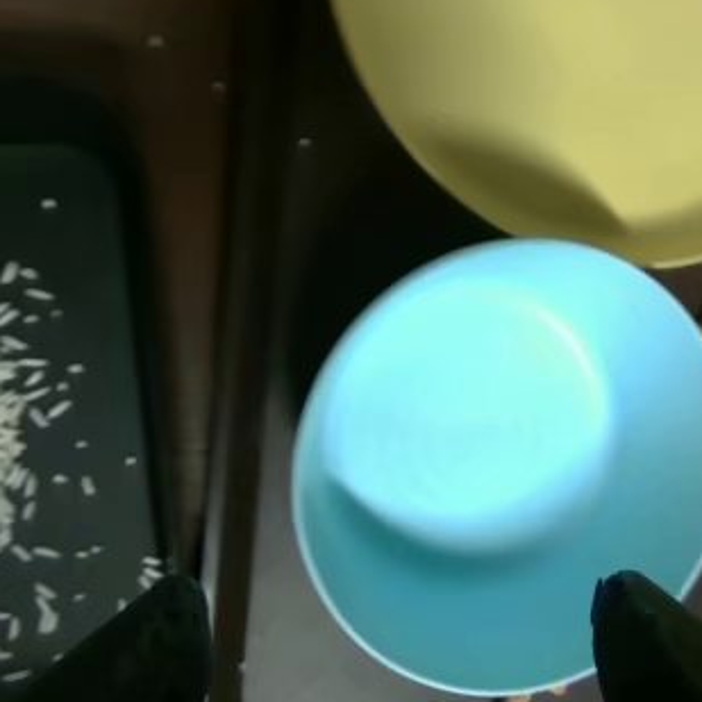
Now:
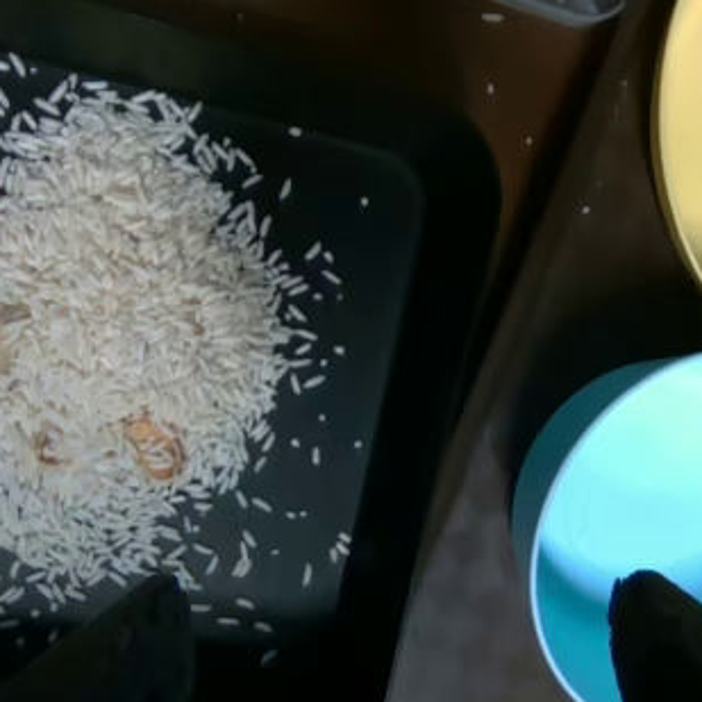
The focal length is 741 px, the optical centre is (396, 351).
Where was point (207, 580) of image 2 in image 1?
[14, 645]
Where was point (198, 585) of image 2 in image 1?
[7, 652]
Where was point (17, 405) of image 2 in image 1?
out of view
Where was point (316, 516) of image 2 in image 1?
[112, 548]
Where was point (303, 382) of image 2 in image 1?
[47, 413]
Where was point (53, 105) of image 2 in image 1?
out of view
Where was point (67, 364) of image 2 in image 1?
out of view
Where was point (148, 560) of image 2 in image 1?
out of view
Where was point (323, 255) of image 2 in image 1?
[22, 274]
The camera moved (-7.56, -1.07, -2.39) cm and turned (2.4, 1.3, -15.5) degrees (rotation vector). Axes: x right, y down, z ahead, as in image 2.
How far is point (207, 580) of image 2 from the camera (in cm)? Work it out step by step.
In image 1: (14, 645)
Lens distortion: small
Without the rotation = (14, 645) rotated by (-2.4, -1.3, 15.5) degrees = (-84, 566)
Shift in x = -84 - 207 = -291 px
Pixels from centre = -84 - 396 = -480 px
Depth = (focal length * move right - pixels from centre * move ahead) / shift = (741 * (-7.56) - (-480) * (-2.39)) / (-291) = (-5601.96 - 1147.2) / (-291) = -6749.16 / (-291) = 23.2 cm
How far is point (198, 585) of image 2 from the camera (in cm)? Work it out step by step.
In image 1: (7, 652)
Lens distortion: small
Without the rotation = (7, 652) rotated by (-2.4, -1.3, 15.5) degrees = (-93, 571)
Shift in x = -93 - 198 = -291 px
Pixels from centre = -93 - 396 = -489 px
Depth = (focal length * move right - pixels from centre * move ahead) / shift = (741 * (-7.56) - (-489) * (-2.39)) / (-291) = (-5601.96 - 1168.71) / (-291) = -6770.67 / (-291) = 23.3 cm
